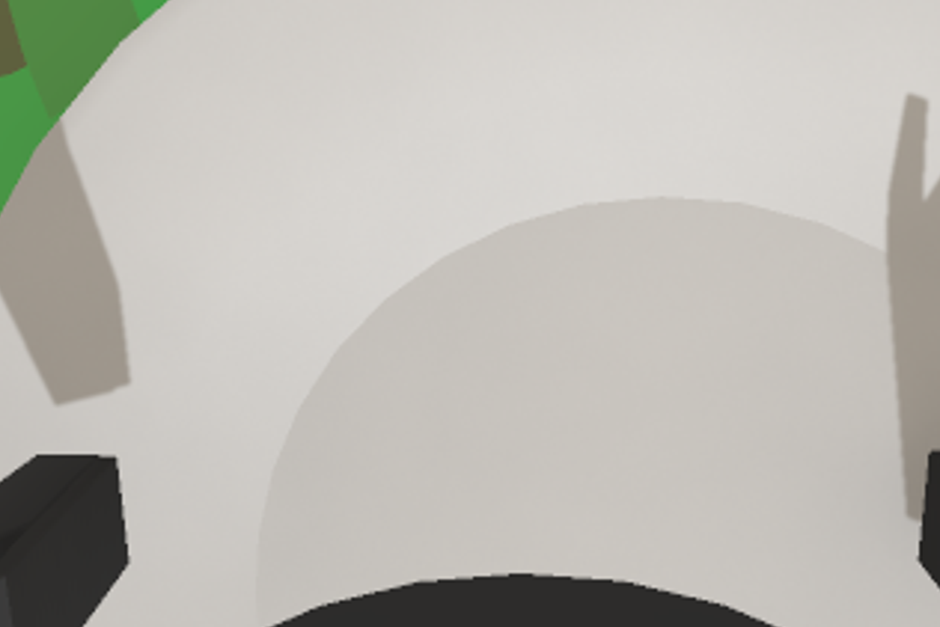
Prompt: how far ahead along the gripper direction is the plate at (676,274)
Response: The remaining forward travel before the fingers are even with the plate at (676,274) is 1.4cm.

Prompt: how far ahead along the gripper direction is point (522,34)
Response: The remaining forward travel before the fingers are even with point (522,34) is 1.4cm.

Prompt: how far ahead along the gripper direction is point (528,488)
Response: The remaining forward travel before the fingers are even with point (528,488) is 1.3cm.

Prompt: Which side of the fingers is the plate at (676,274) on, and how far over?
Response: The lateral move that lines the hand up with the plate at (676,274) is 2.2cm to the right.

